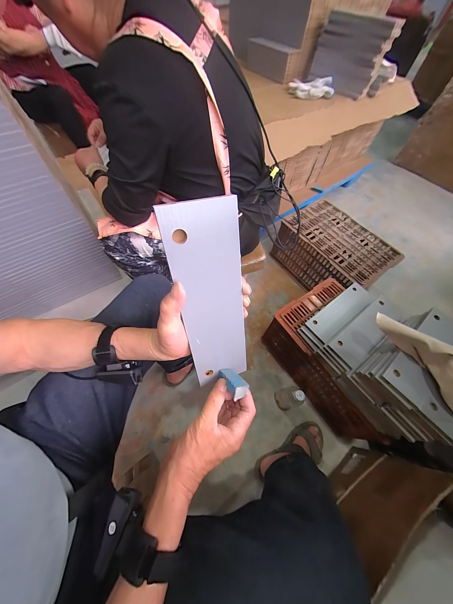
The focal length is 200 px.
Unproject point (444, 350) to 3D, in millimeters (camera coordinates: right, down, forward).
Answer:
(415, 91, 383)

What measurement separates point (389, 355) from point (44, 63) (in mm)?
1870

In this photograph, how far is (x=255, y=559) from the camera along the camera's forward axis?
0.25 m

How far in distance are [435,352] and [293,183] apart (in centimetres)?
100.4

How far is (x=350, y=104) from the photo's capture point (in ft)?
2.77

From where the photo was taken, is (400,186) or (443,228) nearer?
(443,228)

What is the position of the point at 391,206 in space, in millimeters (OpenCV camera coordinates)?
(1056, -614, 1294)

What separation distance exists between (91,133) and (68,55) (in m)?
0.77

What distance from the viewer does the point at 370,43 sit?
0.71m

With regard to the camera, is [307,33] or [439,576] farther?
[307,33]

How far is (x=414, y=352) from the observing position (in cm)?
44.6

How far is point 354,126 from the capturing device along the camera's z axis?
878mm

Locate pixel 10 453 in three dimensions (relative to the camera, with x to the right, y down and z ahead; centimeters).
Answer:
(-24.5, 17.2, 22.9)

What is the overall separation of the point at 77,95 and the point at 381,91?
158.5 cm

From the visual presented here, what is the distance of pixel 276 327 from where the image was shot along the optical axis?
723 millimetres

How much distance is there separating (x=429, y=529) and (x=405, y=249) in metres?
1.14

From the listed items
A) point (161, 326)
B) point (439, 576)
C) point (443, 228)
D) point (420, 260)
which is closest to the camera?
point (161, 326)

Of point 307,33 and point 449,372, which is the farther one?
point 307,33

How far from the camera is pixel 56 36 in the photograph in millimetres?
875

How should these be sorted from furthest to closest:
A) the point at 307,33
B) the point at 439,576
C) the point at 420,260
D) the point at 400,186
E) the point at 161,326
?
1. the point at 400,186
2. the point at 420,260
3. the point at 307,33
4. the point at 439,576
5. the point at 161,326

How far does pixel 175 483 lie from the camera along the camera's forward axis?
0.24 meters

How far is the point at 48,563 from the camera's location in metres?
0.21

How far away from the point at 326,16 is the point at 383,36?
0.850 feet
